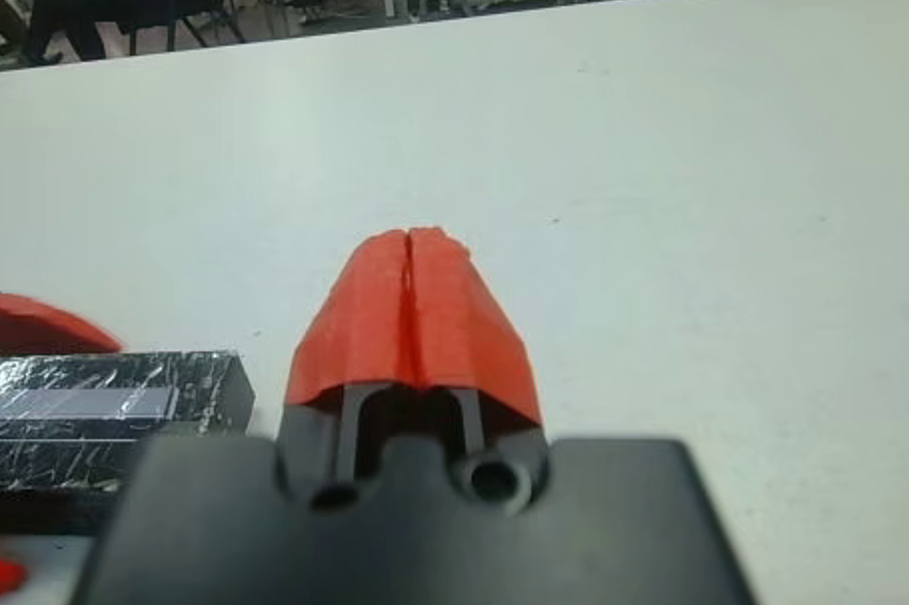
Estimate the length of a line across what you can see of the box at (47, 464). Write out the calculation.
True size: about 5.6 cm
Opposite edges: (46, 358), (49, 531)
Apparent size = sqrt((49 - 46)^2 + (531 - 358)^2) = 173 px
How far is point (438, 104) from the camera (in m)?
0.44
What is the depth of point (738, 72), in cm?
41.6
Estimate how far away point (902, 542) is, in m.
0.15
